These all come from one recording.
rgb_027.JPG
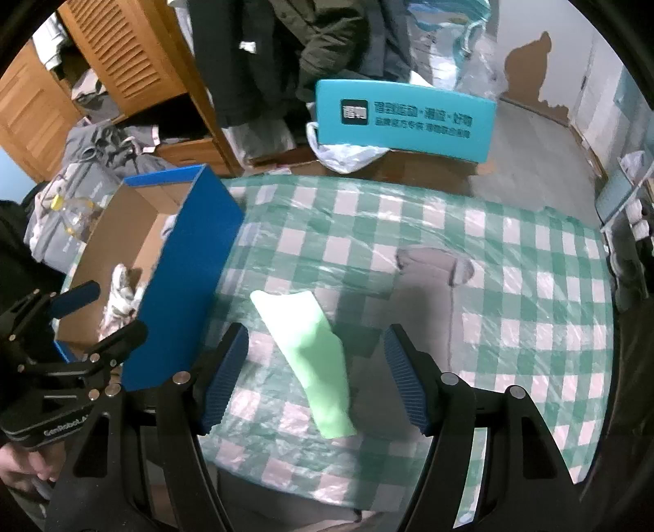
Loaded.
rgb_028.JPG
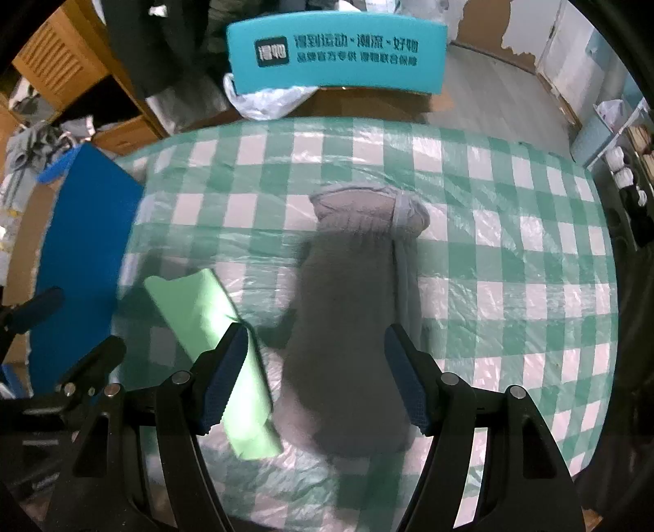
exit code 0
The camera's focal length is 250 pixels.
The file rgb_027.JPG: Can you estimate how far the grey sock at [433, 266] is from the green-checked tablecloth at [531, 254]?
0.181 m.
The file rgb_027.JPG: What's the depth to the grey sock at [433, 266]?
0.238 m.
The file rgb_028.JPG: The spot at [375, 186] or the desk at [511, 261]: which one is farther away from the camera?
The desk at [511, 261].
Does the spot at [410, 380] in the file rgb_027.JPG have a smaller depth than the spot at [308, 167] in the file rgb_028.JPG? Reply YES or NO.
YES.
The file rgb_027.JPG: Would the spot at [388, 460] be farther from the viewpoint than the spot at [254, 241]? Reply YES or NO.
NO.
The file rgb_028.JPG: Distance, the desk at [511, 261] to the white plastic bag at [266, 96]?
0.417 m.
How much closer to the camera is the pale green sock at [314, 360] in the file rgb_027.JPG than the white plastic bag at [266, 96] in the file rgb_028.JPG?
0.081 m.
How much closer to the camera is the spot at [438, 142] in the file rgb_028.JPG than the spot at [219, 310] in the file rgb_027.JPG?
0.085 m.
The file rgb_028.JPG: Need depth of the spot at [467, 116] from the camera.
0.678 m.
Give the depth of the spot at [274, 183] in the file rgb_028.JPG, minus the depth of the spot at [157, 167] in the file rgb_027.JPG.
-0.603 m.
